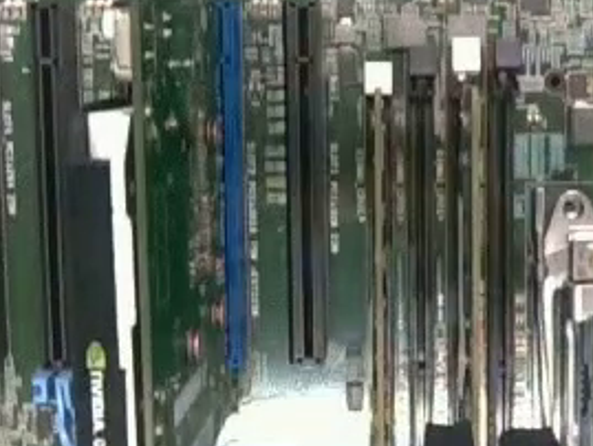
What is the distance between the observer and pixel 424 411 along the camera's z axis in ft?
0.749

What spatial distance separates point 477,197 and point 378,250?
0.093 feet

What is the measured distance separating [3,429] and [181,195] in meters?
0.103

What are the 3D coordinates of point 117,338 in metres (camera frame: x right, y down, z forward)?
(-0.031, 0.020, 0.162)

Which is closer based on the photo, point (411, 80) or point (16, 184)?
point (411, 80)

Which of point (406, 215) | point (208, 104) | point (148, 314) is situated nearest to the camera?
point (148, 314)

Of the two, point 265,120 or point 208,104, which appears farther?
point 265,120

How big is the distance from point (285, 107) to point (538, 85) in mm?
64

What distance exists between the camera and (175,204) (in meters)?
0.174

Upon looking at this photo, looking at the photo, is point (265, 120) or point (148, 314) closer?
point (148, 314)

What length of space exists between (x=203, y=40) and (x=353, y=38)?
4.2 centimetres

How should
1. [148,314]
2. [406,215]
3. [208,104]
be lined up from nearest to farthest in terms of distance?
1. [148,314]
2. [208,104]
3. [406,215]

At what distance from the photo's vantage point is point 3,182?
232 mm

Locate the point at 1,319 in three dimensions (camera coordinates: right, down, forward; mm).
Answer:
(-73, 23, 237)

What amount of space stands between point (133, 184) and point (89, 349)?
0.030 m

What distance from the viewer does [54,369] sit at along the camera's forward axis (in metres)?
0.228

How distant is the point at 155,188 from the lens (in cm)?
16.1

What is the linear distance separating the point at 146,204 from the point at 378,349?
9.0 cm

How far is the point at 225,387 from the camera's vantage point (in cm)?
22.2

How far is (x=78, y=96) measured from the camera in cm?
22.5

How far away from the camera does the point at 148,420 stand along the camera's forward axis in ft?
0.532

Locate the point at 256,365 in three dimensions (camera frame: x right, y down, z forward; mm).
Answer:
(-9, 36, 234)

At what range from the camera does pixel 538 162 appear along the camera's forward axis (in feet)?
0.711
